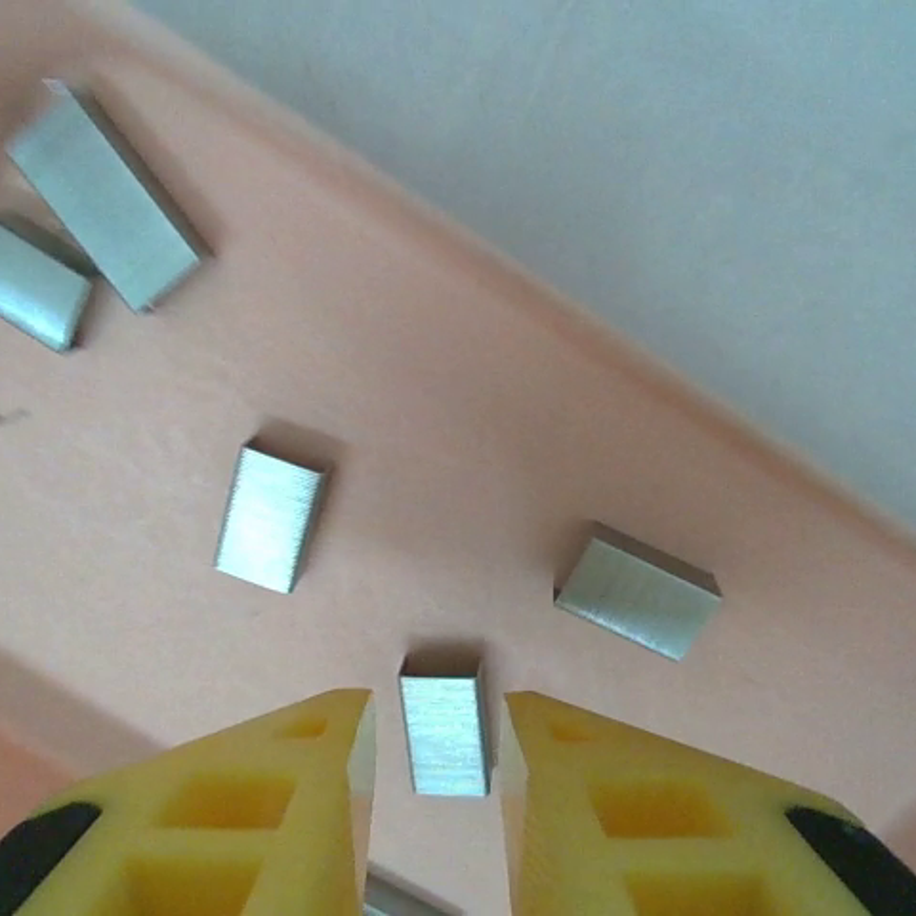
The straight-line distance between the staples seen at (x=271, y=518) and the pink tray seen at (x=813, y=573) is 8 cm.
Looking through the camera, the pink tray is about 11 cm away.
